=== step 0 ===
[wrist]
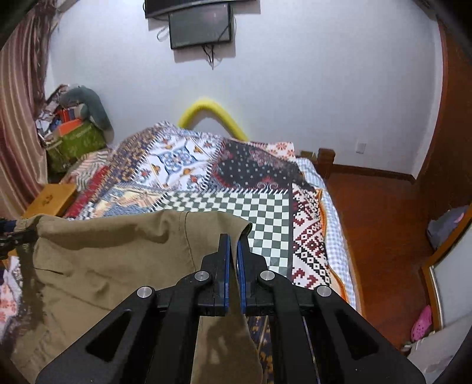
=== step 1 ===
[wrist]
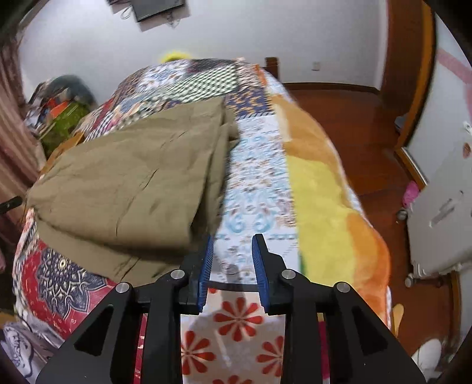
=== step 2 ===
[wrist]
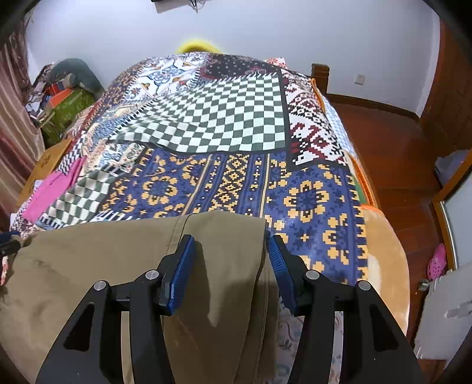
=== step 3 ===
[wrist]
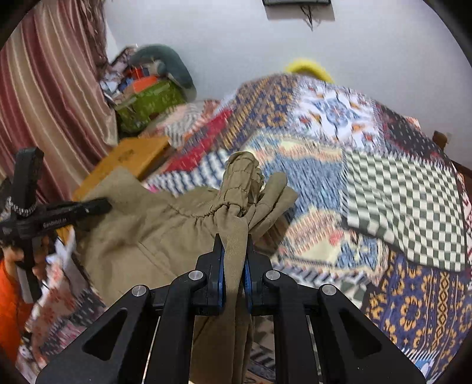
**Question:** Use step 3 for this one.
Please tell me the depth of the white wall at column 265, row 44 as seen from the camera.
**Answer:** 86.5 centimeters

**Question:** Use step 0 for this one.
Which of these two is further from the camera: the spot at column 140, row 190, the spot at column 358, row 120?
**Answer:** the spot at column 358, row 120

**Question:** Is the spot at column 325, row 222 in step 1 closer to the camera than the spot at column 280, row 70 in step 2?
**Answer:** yes

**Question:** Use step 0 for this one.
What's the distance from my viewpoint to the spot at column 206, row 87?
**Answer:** 111.0 centimeters

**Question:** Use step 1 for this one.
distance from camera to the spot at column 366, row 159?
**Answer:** 92.0 centimeters

